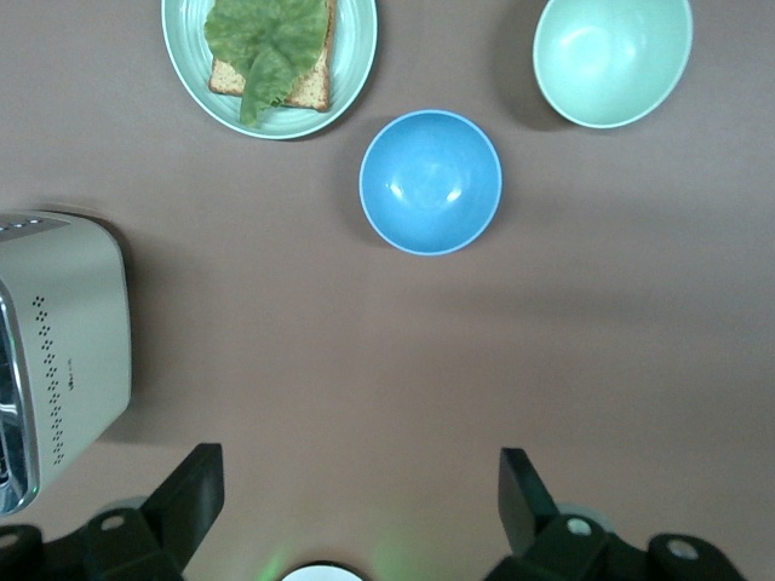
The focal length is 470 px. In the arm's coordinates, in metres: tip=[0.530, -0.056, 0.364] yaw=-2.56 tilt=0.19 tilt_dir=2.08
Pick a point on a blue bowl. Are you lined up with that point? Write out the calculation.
Blue bowl: pixel (430, 182)
Going straight down, the gripper lands at: (386, 258)
Gap right in the picture ≈ 0.048 m
Gap up in the picture ≈ 0.084 m
Picture right, in the arm's axes = (cos(yaw), sin(yaw)) = (cos(-2.56), sin(-2.56)) = (-0.836, -0.549)
Picture up, in the arm's axes = (-sin(yaw), cos(yaw)) = (0.549, -0.836)
Move = gap right × picture right + gap up × picture up = 0.048 × (-0.836, -0.549) + 0.084 × (0.549, -0.836) = (0.006, -0.097) m
Target = tip + move = (0.530, -0.056) + (0.006, -0.097) = (0.536, -0.153) m
Length of the move = √(0.006² + (-0.097)²) = 0.097 m
Lined up (within 0.02 m)? 0.097 ≥ 0.02, so no
